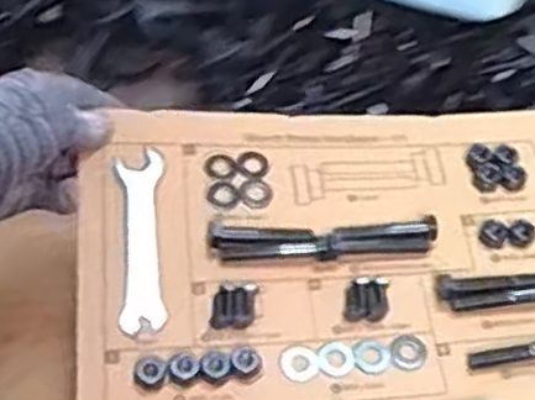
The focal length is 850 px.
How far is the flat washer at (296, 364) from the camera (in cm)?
44.7
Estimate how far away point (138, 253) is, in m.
0.466
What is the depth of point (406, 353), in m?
0.455
